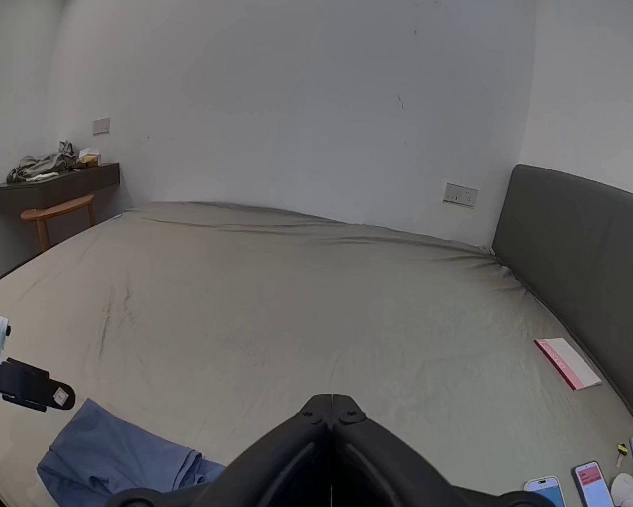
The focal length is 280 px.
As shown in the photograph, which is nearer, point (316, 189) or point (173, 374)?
point (173, 374)

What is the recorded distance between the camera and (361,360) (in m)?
0.540

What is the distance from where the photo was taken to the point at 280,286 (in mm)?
779

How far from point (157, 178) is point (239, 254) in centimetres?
98.9

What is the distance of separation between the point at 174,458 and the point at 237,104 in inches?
57.60

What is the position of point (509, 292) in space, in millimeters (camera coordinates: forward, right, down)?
(902, 738, 137)

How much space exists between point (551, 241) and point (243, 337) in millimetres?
1124

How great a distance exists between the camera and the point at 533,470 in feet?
0.907

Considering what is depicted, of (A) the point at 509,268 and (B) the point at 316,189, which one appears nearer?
(A) the point at 509,268

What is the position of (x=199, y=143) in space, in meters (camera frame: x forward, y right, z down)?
(1.391, -0.638, -0.602)

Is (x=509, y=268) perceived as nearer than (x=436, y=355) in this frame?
No

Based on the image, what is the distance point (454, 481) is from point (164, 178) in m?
1.806

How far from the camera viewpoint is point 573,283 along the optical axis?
0.685m

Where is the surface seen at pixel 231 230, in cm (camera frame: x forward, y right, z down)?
(116.1, -36.1, -10.2)

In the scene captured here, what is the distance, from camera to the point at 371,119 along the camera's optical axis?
1.251 m

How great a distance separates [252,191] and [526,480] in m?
1.538

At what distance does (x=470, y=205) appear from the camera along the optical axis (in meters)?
1.323

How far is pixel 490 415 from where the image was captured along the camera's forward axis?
1.326ft

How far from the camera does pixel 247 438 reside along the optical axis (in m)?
0.354

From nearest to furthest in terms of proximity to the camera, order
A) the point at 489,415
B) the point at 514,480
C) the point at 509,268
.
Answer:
the point at 514,480
the point at 489,415
the point at 509,268

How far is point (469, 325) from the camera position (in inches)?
26.79

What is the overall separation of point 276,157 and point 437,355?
1179 millimetres

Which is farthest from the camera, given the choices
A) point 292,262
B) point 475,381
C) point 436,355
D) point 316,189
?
point 316,189
